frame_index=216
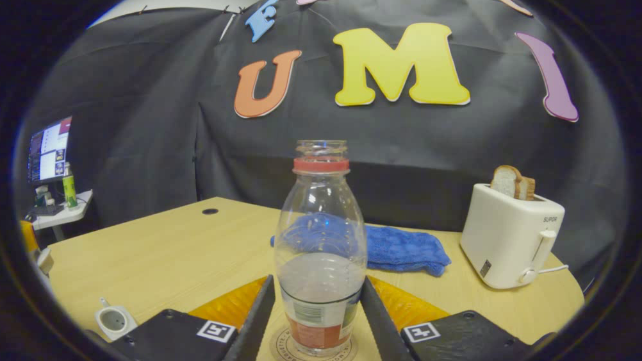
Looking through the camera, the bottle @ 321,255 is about 0.102 m away.
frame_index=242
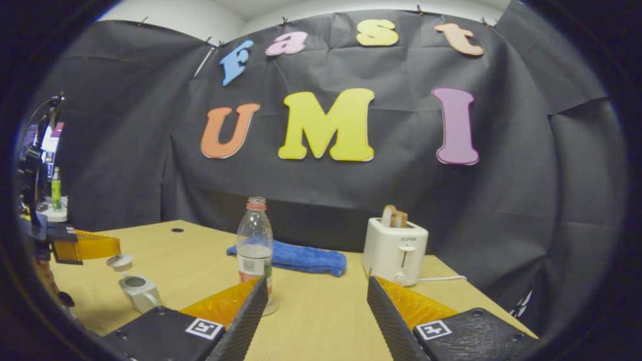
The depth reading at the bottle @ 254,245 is 0.299 m.
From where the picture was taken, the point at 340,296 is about 0.380 m away.
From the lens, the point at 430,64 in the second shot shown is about 0.634 m away.
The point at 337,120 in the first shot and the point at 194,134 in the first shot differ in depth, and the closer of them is the point at 337,120 in the first shot.
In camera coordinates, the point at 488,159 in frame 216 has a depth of 0.353 m.
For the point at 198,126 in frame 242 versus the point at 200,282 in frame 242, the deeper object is the point at 198,126 in frame 242.
